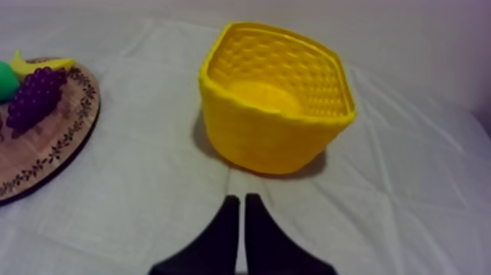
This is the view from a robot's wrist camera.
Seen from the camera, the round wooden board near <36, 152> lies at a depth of 27.7 cm.
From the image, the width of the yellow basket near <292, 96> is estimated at 16.1 cm.
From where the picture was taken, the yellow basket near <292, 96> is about 47.5 cm away.
